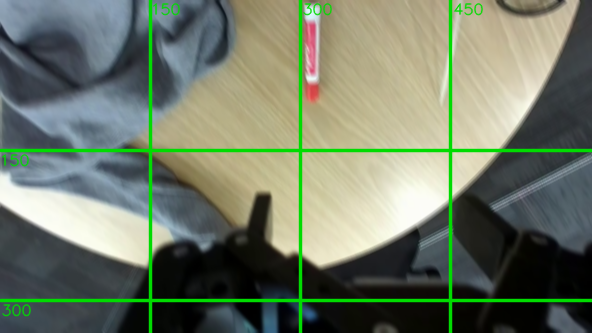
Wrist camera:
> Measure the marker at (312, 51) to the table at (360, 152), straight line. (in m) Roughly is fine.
0.17 m
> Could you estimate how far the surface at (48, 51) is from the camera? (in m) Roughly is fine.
0.39 m
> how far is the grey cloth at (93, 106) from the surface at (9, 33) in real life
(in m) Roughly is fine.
0.11 m
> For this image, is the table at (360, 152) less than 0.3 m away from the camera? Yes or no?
No
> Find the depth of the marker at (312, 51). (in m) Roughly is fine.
0.41 m
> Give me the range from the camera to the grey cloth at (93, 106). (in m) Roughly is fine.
0.38 m
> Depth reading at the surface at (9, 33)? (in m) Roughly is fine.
0.36 m
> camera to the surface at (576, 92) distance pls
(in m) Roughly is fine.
1.15 m
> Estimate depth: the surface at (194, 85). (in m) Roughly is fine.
0.45 m
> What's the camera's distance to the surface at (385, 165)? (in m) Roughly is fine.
0.53 m
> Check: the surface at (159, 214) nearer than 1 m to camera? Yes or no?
Yes
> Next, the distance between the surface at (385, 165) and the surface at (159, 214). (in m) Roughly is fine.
0.36 m
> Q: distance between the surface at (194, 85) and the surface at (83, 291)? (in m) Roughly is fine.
1.89 m
